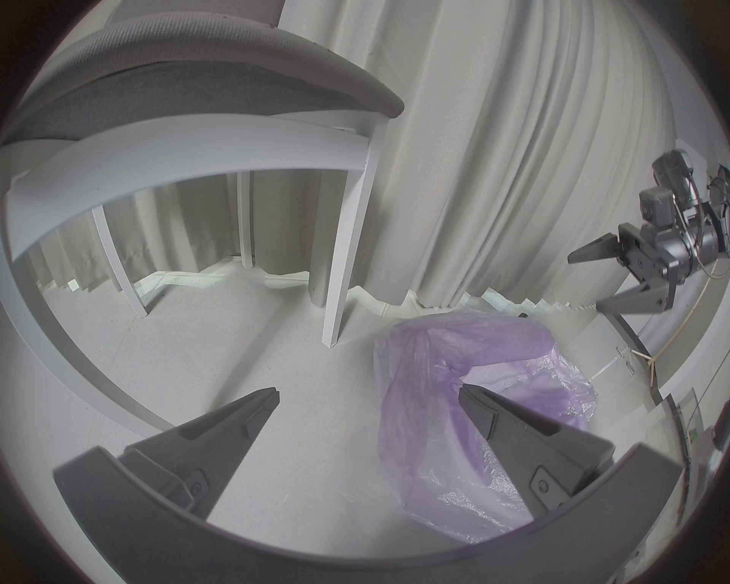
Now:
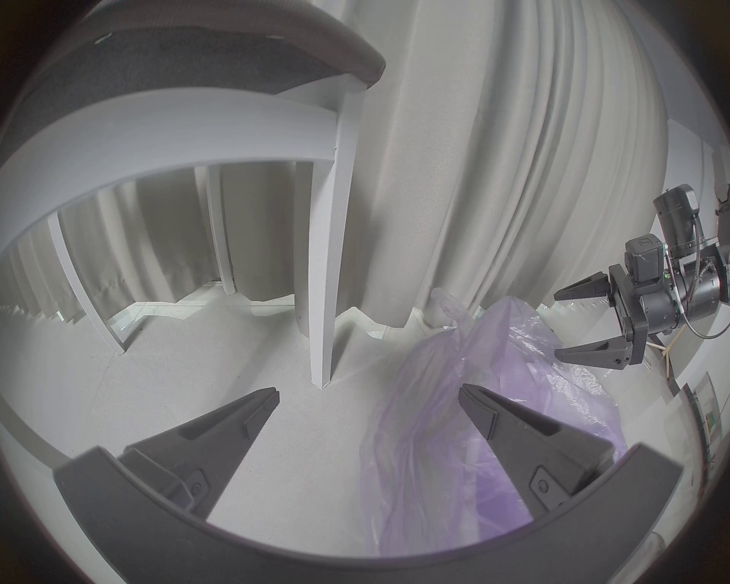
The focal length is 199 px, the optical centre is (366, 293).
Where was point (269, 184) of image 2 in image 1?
[296, 175]
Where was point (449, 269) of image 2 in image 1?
[441, 257]
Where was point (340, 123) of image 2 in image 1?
[370, 146]
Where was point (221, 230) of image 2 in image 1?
[247, 210]
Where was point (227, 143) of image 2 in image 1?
[310, 159]
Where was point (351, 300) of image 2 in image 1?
[356, 280]
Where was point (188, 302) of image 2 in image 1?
[208, 273]
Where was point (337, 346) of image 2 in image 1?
[343, 318]
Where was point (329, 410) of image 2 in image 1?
[335, 365]
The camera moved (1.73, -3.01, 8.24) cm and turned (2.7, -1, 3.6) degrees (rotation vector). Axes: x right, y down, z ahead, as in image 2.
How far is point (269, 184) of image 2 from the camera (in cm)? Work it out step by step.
In image 1: (296, 175)
Lens distortion: too large to triangulate
Depth by eye ≈ 32.5 cm
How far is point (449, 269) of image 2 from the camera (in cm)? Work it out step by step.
In image 1: (441, 257)
Lens distortion: small
Corrected for the turn = (441, 257) rotated by (-2.7, 1, -3.6) degrees = (442, 262)
Disparity in x = 442 - 449 = -7 px, too small to triangulate
Depth by eye ≈ 42.5 cm
